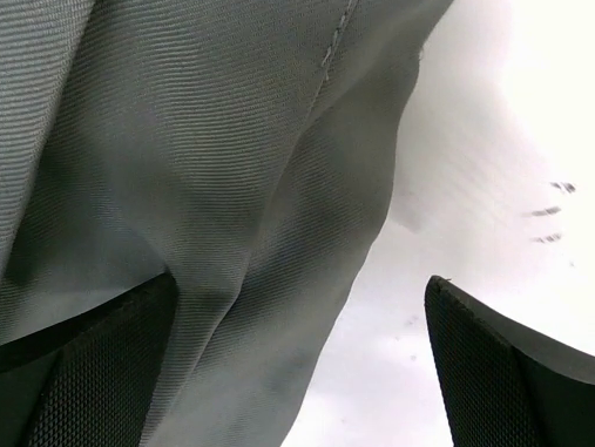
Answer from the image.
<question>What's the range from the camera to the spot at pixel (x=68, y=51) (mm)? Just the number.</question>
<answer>101</answer>
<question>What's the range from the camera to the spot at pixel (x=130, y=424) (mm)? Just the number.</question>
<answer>116</answer>
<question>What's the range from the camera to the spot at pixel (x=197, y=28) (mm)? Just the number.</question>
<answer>104</answer>
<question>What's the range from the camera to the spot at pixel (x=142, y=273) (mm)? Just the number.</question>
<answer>139</answer>
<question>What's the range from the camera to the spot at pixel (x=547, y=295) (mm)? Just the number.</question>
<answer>193</answer>
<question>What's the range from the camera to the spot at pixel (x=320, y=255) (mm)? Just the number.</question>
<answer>146</answer>
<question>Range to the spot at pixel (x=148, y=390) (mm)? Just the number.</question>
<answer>128</answer>
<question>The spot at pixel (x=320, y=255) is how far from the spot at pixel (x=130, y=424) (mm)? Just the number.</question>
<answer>70</answer>
